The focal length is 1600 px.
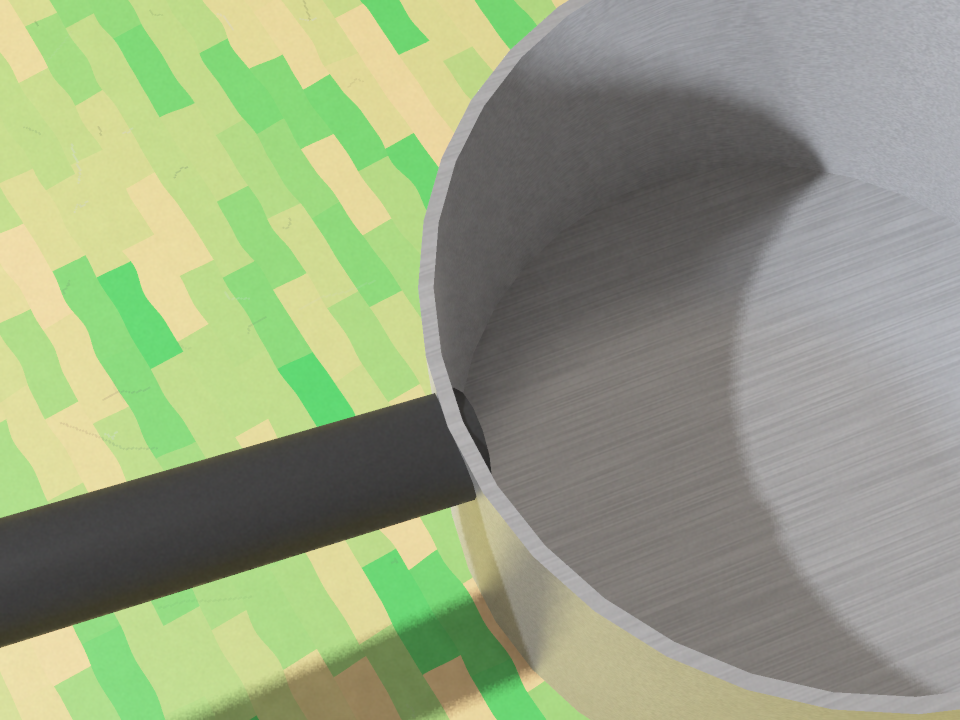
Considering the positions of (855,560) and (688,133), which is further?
(688,133)

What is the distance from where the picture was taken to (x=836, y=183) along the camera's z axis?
42.3cm

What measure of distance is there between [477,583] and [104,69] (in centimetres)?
18.1

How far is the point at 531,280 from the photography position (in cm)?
41.2

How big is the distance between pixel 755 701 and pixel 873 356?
0.143 meters

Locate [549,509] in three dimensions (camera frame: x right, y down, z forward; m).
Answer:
(0.017, 0.036, 0.387)

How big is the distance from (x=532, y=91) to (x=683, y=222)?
0.086 m

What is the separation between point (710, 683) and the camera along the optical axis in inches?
11.17

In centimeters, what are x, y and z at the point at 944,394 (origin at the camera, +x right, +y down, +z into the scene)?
(11.6, 0.9, 39.8)

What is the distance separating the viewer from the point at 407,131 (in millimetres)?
435

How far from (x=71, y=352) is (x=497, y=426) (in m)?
0.111

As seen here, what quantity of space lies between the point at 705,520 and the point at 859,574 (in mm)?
38

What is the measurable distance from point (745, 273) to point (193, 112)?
0.156m

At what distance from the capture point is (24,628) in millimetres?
276

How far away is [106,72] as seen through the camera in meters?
0.444

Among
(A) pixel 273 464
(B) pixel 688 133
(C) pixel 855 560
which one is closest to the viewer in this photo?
(A) pixel 273 464

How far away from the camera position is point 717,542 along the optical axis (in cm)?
38.3

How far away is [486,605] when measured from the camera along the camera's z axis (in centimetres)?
38.1

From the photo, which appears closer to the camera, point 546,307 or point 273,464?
point 273,464

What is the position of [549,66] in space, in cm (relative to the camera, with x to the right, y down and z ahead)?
(1.5, -6.3, 34.5)

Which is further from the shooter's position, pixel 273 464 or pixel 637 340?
pixel 637 340

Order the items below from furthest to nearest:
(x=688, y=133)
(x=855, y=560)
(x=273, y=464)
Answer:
(x=688, y=133) > (x=855, y=560) > (x=273, y=464)

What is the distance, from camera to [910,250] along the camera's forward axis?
414mm
